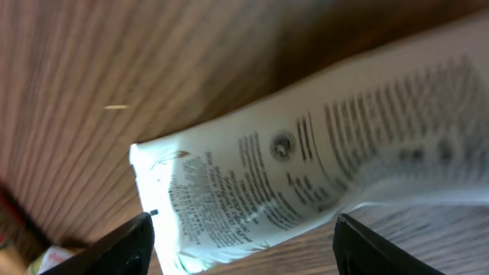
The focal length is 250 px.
Query: For the hand to aim right at the packet at (367, 137), up or down according to its camera?
Result: up
Query: Measure the sideways offset of the packet at (367, 137) from the jaws. Use cm. Roughly is fine.
Result: right by 4 centimetres
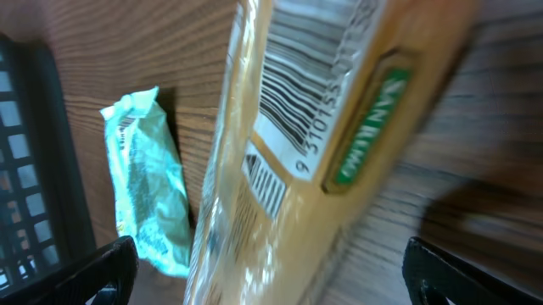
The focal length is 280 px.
Query: For the hand to aim right at the packet at (338, 63), up or down according to its camera?
Result: up
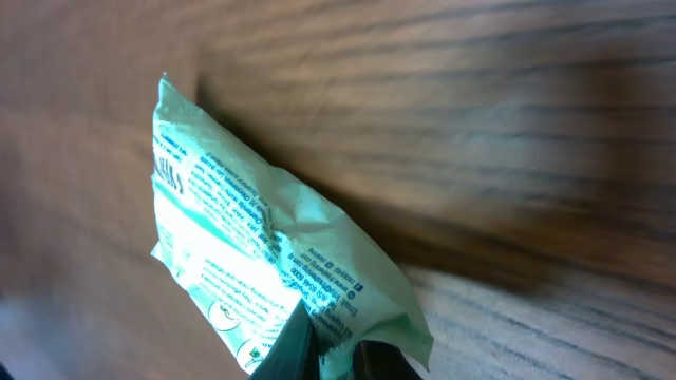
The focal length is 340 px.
Query: For the hand to aim right at the packet at (261, 248), up or down according to its camera?
Result: up
